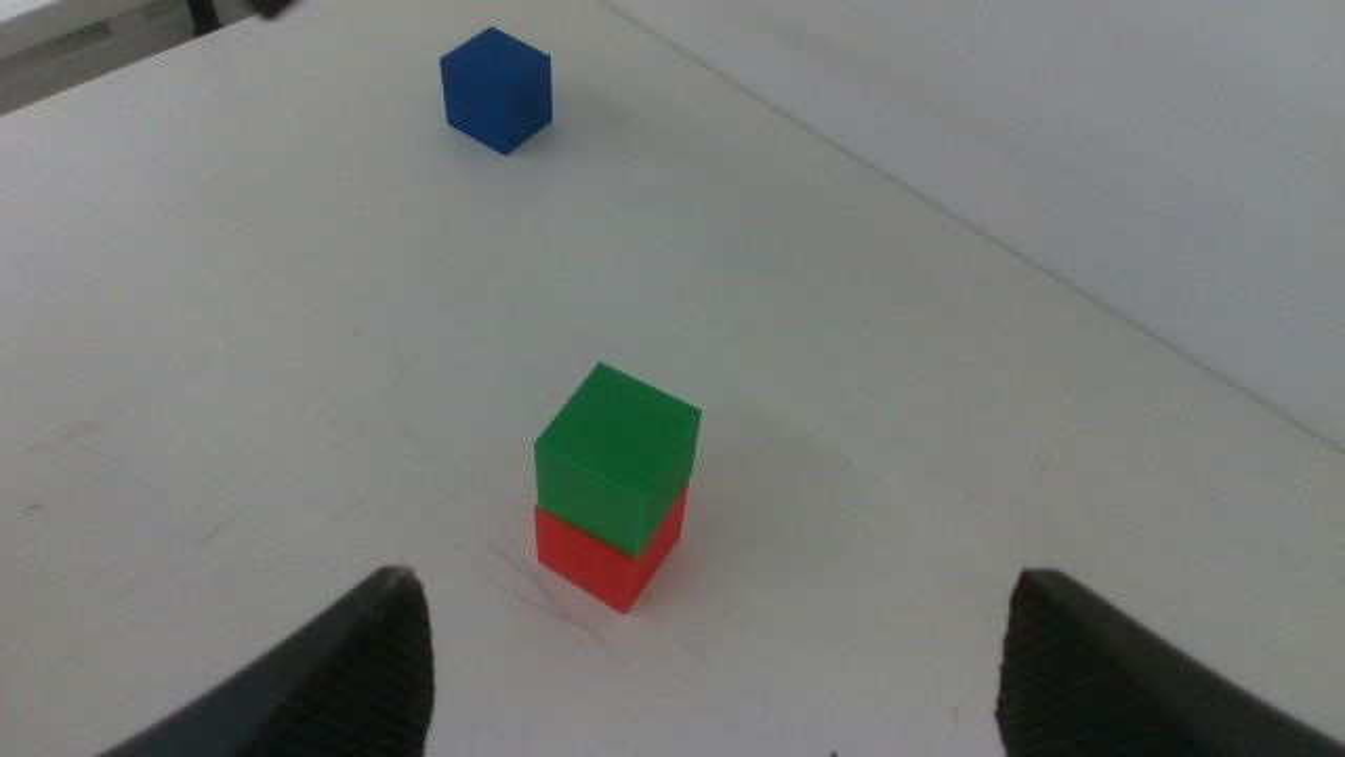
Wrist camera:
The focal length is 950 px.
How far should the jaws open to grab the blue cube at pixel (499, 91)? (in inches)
3.1
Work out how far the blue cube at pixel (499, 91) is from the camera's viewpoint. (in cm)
59.1
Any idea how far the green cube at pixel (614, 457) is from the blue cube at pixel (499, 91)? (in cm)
31.1
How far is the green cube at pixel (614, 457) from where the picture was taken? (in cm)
37.8
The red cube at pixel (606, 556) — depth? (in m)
0.412
